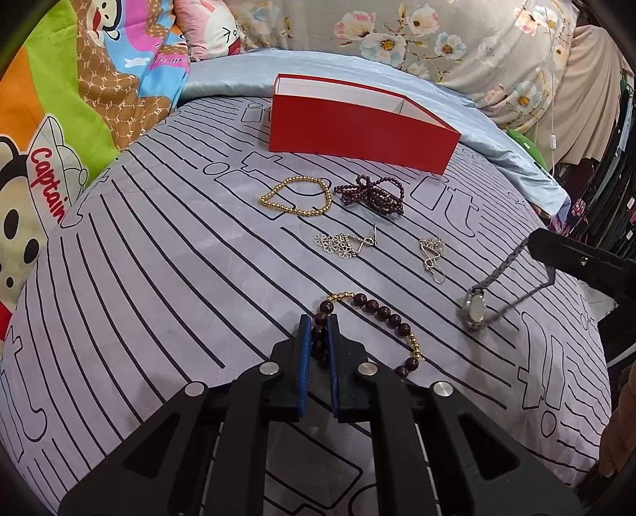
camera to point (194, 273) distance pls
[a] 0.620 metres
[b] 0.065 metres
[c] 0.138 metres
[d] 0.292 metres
c
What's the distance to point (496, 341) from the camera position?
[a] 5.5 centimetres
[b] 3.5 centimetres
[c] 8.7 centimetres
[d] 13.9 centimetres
d
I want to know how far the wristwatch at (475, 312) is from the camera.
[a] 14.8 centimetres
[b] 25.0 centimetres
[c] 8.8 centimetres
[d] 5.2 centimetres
a
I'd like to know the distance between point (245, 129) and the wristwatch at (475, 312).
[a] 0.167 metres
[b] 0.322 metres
b
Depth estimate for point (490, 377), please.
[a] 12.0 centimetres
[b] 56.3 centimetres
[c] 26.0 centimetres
a
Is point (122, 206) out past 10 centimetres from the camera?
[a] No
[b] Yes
b
